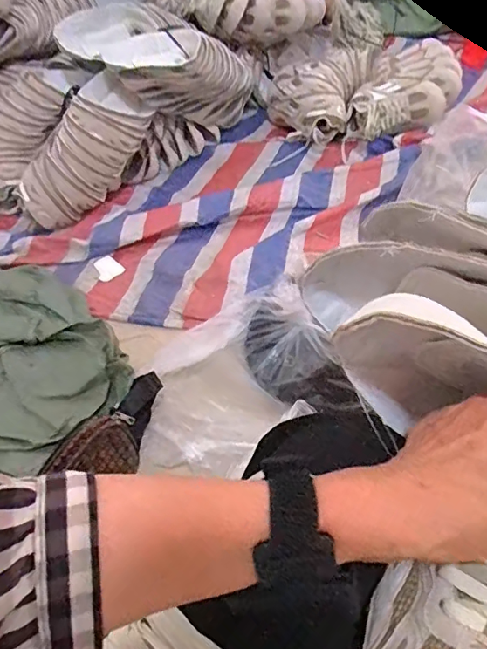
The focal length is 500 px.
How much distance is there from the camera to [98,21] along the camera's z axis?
122.8 centimetres

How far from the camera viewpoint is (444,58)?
131.3 cm

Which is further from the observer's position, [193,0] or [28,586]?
[193,0]

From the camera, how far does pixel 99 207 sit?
50.96 inches

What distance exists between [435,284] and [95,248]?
920 millimetres

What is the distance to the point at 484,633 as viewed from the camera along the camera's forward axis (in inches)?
9.12

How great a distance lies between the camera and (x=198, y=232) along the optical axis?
1.194 m

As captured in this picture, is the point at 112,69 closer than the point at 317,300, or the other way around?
the point at 317,300

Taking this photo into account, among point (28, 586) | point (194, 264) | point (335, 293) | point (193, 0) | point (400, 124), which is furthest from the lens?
point (193, 0)

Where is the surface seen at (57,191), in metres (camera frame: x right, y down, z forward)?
(-0.442, -0.316, 1.194)

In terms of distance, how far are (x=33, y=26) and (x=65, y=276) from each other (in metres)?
0.798

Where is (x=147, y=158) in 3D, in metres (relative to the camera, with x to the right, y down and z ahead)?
(-0.254, -0.442, 1.336)

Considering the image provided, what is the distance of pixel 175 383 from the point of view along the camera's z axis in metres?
0.897

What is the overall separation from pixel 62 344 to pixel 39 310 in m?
0.124

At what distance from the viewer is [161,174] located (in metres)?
1.362

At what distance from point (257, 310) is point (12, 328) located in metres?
0.478

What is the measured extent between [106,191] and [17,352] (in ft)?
1.671

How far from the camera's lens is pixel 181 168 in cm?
138.0

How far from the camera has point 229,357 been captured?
35.42 inches

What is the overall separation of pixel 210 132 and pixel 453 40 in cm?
95.8

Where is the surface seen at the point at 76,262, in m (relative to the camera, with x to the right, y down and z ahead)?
(-0.400, -0.149, 1.203)

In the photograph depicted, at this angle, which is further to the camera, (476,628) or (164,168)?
(164,168)

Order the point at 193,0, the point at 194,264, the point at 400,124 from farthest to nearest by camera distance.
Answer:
the point at 193,0, the point at 400,124, the point at 194,264
